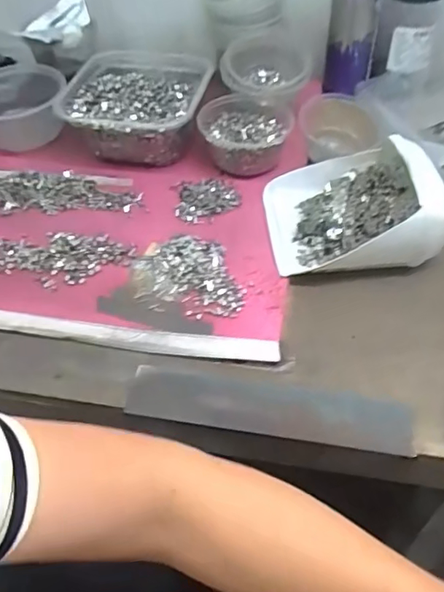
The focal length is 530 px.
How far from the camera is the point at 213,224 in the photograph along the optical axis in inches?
23.63

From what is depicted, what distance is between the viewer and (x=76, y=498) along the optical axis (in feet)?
0.943

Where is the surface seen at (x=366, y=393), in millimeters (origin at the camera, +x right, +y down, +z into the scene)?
(129, 87, 467)

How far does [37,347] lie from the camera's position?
20.64 inches

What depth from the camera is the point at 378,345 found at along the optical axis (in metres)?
0.499

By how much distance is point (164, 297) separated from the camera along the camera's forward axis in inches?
21.14

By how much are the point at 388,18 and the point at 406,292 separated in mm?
393

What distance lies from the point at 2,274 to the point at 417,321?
43.1 cm

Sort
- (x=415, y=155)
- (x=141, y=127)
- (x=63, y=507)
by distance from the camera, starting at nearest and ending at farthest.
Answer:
(x=63, y=507) → (x=415, y=155) → (x=141, y=127)

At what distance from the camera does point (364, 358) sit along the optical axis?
491 mm

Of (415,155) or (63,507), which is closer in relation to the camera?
(63,507)

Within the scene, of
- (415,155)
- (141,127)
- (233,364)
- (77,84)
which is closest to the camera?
(233,364)

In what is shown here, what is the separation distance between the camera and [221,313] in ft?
1.696

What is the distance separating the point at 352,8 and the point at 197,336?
1.626 feet

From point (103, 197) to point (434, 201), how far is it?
14.71 inches

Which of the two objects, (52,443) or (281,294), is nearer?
(52,443)

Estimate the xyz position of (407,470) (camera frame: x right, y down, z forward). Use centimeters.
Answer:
(16.1, 15.2, 45.3)

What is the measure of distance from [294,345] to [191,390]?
0.350 feet

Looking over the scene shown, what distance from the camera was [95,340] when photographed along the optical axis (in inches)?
20.34

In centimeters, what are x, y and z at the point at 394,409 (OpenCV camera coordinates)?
(15.0, 9.8, 45.3)

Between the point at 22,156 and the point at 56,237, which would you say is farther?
the point at 22,156

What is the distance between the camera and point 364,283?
0.545 meters

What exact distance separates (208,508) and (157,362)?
0.702ft
